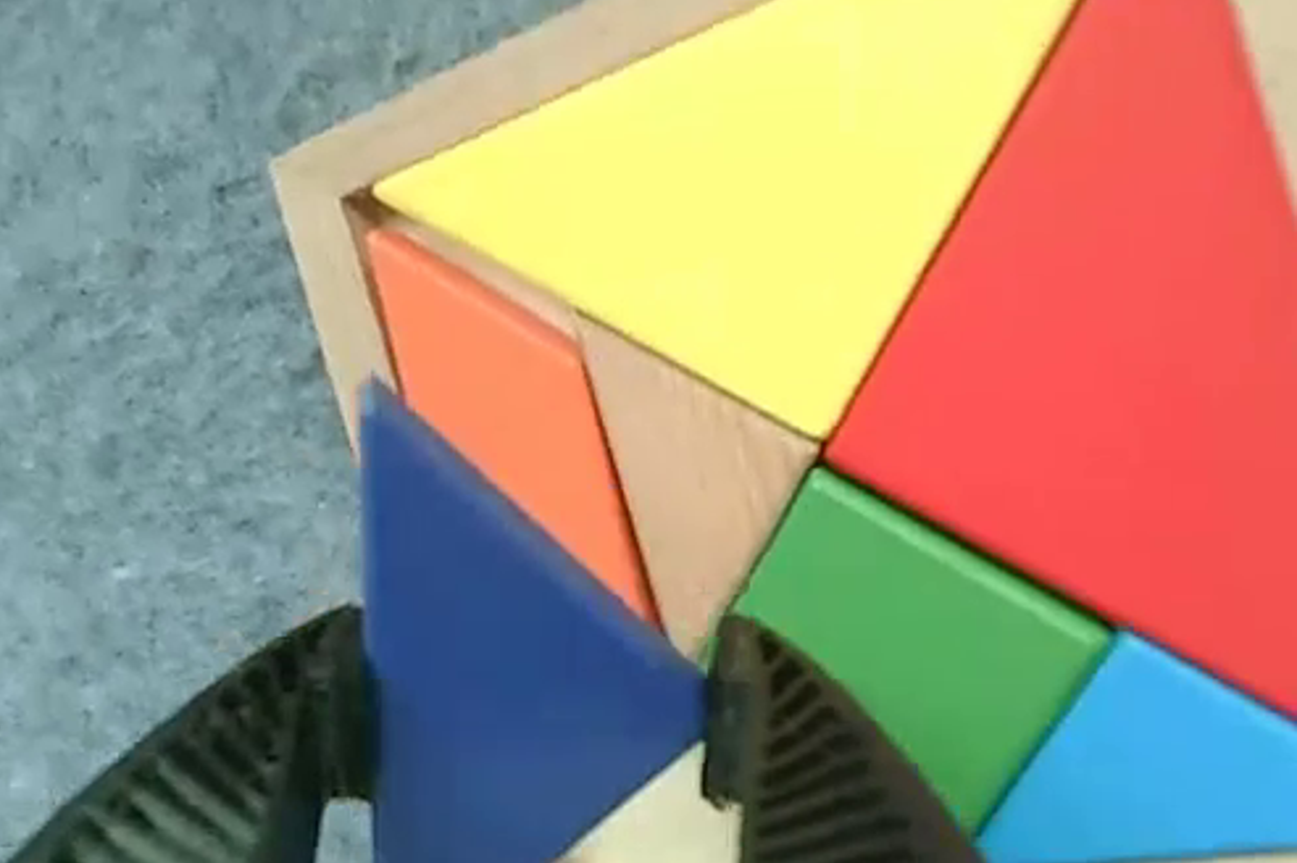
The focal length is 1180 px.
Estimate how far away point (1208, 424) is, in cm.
11.5
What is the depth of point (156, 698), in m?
0.200
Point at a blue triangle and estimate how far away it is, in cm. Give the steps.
Position in the image: (1166, 766)
Edges: (1127, 634), (1143, 860)
Apparent size = √((1143 - 1127)² + (860 - 634)²) = 227 px
Actual size ≈ 2.3 cm
Depth = focal length × actual size / apparent size = 1180 × 2.3 / 227 = 12.0 cm
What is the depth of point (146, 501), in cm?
19.6
